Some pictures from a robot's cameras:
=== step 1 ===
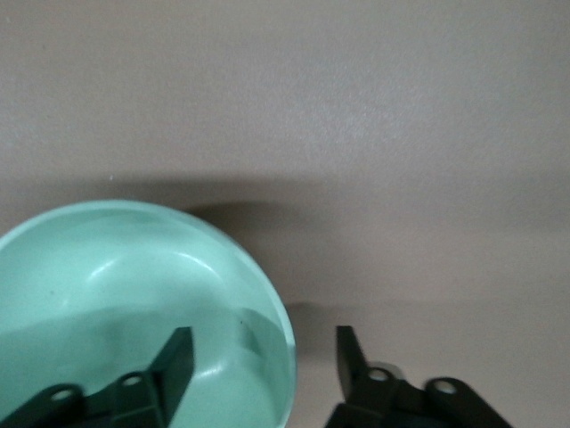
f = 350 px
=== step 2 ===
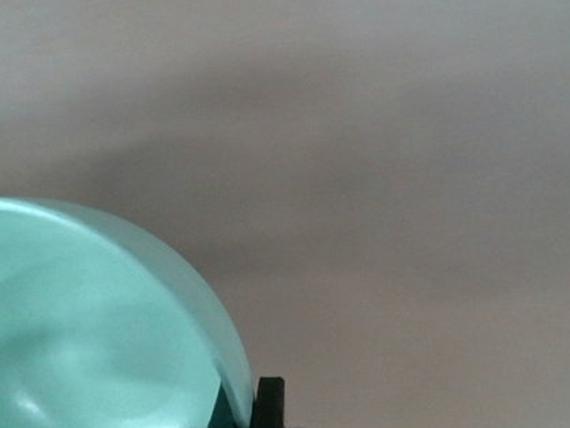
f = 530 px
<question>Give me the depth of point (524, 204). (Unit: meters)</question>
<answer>Approximately 0.306 metres.</answer>
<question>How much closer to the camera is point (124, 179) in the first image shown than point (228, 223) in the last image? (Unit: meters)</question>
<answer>0.165 metres.</answer>
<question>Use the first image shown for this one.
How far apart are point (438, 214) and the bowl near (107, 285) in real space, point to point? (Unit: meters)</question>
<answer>Approximately 0.174 metres.</answer>
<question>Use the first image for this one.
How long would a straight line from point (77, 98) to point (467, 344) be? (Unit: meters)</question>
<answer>Approximately 0.240 metres.</answer>
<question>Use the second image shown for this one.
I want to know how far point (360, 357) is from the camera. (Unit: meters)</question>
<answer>Approximately 0.358 metres.</answer>
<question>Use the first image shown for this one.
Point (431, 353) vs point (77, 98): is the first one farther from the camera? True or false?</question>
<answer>True.</answer>
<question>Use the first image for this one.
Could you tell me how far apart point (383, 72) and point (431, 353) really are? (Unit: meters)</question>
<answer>Approximately 0.153 metres.</answer>
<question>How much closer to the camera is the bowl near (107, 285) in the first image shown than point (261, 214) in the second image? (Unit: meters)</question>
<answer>0.156 metres.</answer>
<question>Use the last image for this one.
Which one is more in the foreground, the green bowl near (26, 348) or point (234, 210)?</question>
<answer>The green bowl near (26, 348).</answer>
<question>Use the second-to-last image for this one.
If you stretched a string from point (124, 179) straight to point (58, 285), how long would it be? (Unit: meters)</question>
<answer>Approximately 0.058 metres.</answer>
